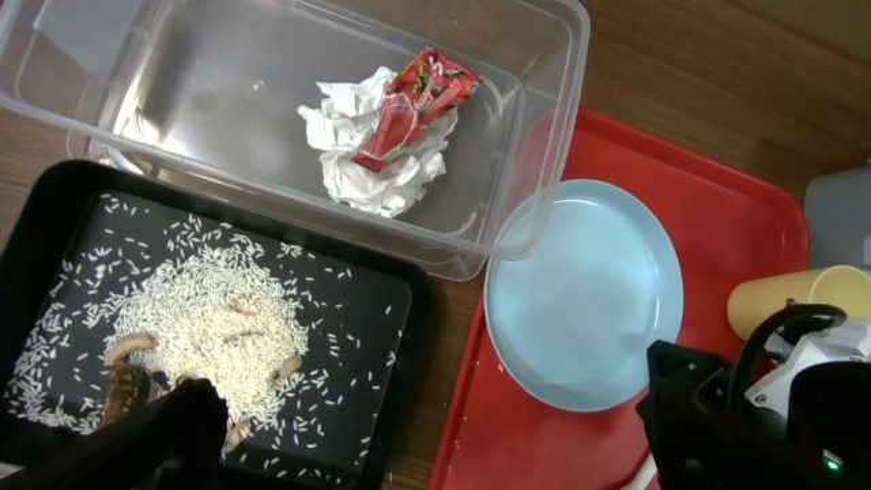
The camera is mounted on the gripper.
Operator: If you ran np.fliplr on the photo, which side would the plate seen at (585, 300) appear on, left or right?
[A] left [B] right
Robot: A
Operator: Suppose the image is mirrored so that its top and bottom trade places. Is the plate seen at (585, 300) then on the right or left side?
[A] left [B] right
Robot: B
